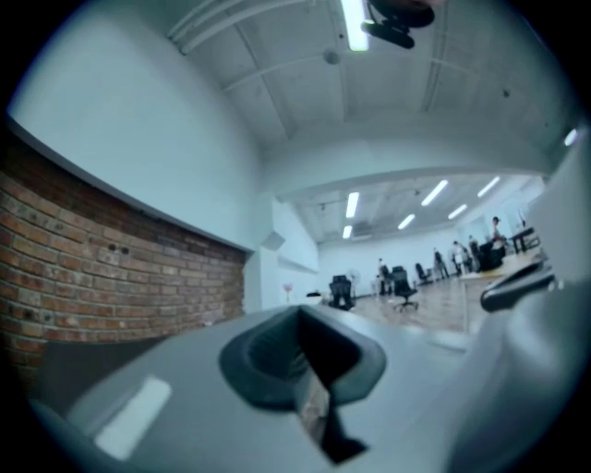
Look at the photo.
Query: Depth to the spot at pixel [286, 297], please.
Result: 197.6 cm from the camera.
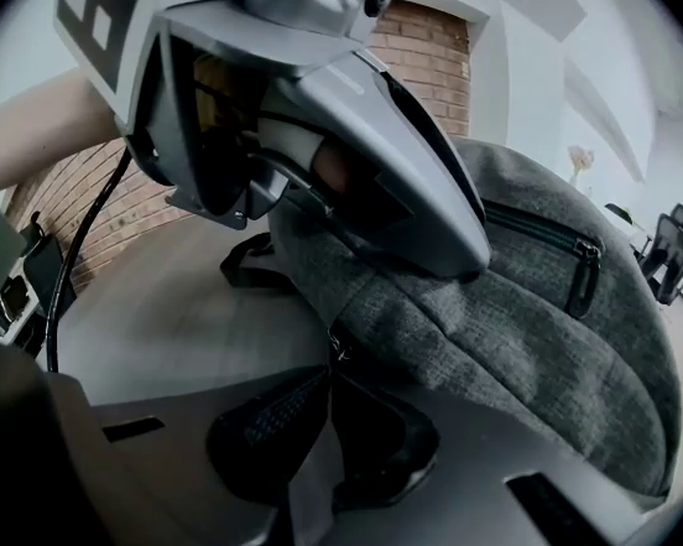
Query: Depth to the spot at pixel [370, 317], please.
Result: 9.6 cm from the camera.
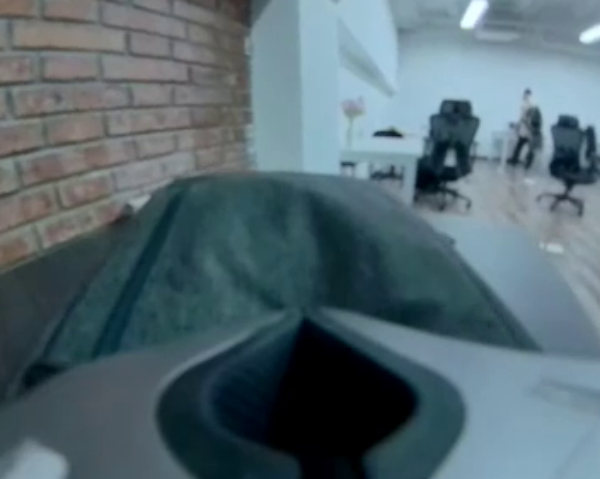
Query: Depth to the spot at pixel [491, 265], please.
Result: 33.3 cm from the camera.
